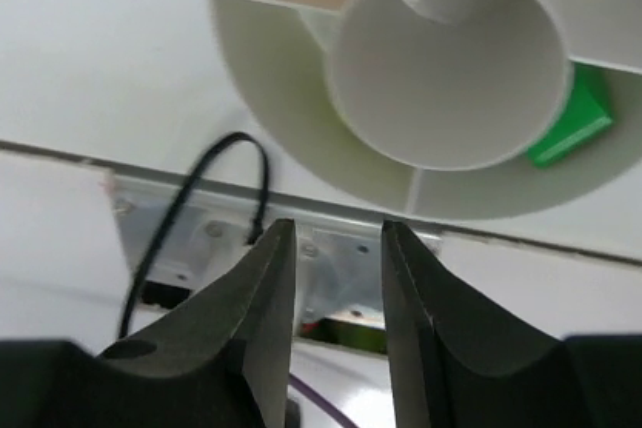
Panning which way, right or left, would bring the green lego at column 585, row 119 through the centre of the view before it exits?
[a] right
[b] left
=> [a] right
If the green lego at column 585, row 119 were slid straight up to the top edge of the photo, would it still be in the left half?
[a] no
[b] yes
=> [a] no
